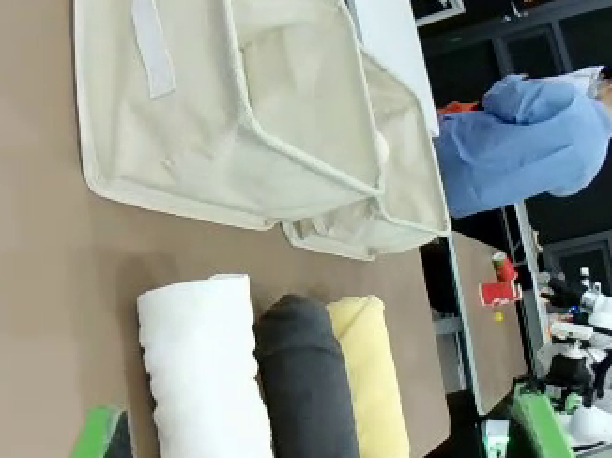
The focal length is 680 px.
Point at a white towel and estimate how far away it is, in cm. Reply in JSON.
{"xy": [209, 417], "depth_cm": 44.3}
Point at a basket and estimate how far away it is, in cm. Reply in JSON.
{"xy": [220, 89], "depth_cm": 42.7}
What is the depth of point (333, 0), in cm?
67.6
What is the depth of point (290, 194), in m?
0.571
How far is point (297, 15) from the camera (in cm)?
68.9
